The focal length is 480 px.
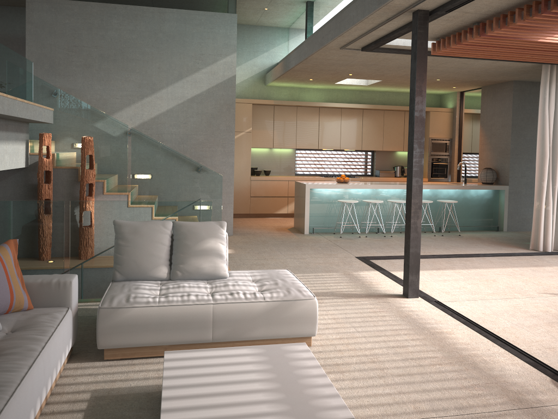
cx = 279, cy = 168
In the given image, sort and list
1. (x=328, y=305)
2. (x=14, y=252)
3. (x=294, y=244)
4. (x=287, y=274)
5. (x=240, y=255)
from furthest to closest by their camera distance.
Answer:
1. (x=294, y=244)
2. (x=240, y=255)
3. (x=328, y=305)
4. (x=287, y=274)
5. (x=14, y=252)

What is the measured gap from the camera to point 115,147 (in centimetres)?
662

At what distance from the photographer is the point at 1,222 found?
4.42 m

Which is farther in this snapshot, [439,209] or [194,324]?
[439,209]

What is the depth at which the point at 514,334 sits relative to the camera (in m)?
4.11

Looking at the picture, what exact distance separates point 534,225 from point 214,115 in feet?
18.0

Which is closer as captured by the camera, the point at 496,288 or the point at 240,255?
the point at 496,288

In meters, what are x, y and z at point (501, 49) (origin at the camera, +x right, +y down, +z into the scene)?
(2.68, -1.44, 5.81)

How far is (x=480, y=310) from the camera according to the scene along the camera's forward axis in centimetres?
473

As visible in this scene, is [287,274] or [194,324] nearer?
[194,324]

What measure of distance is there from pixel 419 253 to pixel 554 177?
3.96m

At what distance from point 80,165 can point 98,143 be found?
41 cm

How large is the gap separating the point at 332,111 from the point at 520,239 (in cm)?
469

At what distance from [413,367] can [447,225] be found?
20.5 ft

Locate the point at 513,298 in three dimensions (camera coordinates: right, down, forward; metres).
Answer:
(2.51, 1.38, 5.15)

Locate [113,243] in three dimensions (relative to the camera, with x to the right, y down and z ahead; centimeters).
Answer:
(-159, 72, 463)

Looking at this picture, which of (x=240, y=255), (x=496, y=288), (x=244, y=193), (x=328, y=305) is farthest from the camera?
(x=244, y=193)

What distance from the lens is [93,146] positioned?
6557 millimetres

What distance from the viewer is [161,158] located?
6750mm

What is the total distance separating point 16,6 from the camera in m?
9.85

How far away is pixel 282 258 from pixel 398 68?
394cm

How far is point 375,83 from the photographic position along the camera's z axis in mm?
10181

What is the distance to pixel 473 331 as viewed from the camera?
409 centimetres
